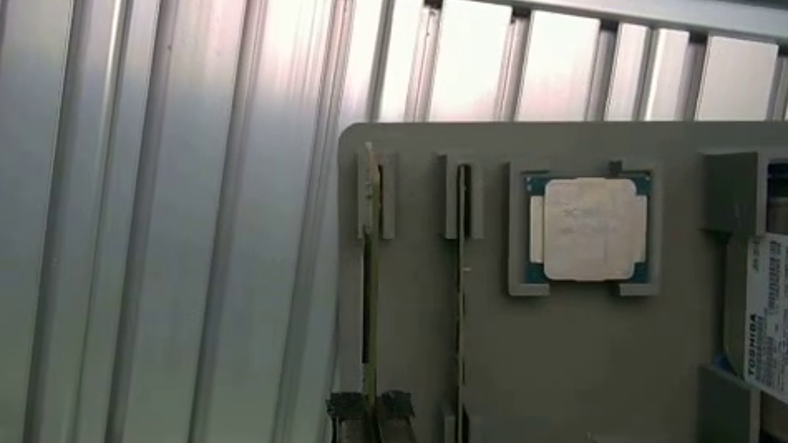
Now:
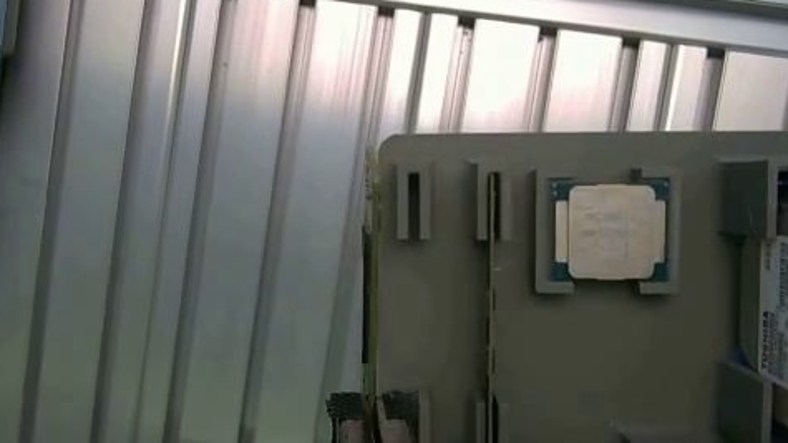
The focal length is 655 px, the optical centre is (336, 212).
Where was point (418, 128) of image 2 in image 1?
[382, 117]
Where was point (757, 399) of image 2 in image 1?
[743, 407]
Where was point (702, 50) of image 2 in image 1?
[684, 34]
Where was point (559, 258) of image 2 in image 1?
[534, 257]
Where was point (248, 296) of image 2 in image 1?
[195, 301]
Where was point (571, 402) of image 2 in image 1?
[546, 412]
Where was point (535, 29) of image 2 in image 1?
[507, 9]
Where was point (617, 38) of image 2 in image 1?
[595, 21]
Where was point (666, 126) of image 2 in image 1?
[646, 116]
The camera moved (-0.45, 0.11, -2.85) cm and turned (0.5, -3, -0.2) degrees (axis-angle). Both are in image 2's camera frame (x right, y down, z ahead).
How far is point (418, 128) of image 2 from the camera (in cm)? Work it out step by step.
In image 1: (382, 117)
Lens distortion: small
Corrected for the turn = (382, 117) rotated by (-0.5, 3, 0.2) degrees = (417, 123)
Disparity in y = 123 − 128 = -5 px, too small to triangulate
Depth by eye ≈ 32.6 cm
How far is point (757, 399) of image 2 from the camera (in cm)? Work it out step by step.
In image 1: (743, 407)
Lens distortion: small
Corrected for the turn = (743, 407) rotated by (-0.5, 3, 0.2) degrees = (793, 422)
Disparity in x = 793 − 757 = 36 px
Pixels from centre = 793 − 336 = 457 px
Depth = (focal length × move right − pixels from centre × move ahead) / disparity = (655 × (-0.45) − 457 × (-2.85)) / 36 = (-294.75 − (-1302.45)) / 36 = 1007.7 / 36 = 28.0 cm
